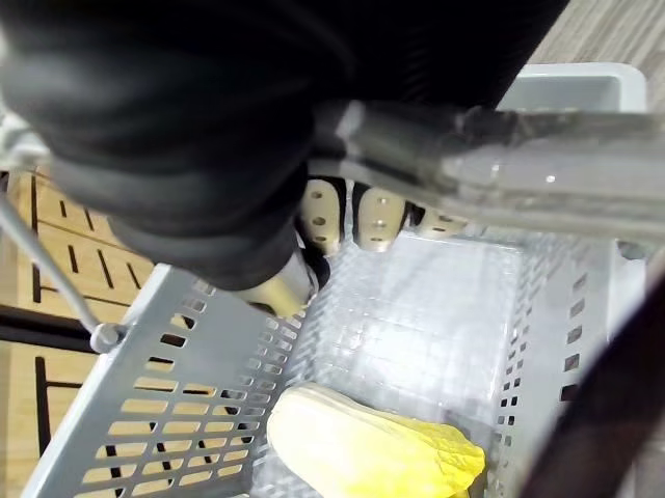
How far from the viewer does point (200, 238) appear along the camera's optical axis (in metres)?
0.062

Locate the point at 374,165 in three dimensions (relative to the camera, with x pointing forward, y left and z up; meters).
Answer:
(0.062, -0.010, 0.019)

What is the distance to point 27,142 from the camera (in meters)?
0.085

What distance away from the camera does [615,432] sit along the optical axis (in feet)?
0.470

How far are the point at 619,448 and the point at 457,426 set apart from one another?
0.497 feet

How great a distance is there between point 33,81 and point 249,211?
3.4 cm

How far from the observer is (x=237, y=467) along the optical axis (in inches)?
11.90

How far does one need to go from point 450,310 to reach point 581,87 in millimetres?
203

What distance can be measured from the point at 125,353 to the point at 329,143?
0.644ft

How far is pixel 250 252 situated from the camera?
68 millimetres

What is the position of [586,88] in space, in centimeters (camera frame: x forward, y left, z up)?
(17.5, -14.8, 9.8)

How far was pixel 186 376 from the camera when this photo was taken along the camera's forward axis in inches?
9.39

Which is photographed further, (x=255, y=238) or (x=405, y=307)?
(x=405, y=307)

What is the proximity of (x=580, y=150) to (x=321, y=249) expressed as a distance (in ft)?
0.246

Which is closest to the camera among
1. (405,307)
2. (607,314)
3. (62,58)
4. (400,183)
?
(62,58)

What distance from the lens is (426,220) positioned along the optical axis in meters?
0.096

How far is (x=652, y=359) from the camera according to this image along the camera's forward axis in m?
0.147

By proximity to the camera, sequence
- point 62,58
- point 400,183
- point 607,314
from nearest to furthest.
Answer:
point 62,58
point 400,183
point 607,314

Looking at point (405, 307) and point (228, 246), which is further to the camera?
point (405, 307)

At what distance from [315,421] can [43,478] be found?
17.9 cm

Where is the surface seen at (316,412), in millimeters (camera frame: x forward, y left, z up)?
(270, 7, -130)

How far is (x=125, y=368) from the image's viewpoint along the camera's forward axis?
19.5 centimetres

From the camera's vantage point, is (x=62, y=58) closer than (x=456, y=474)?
Yes
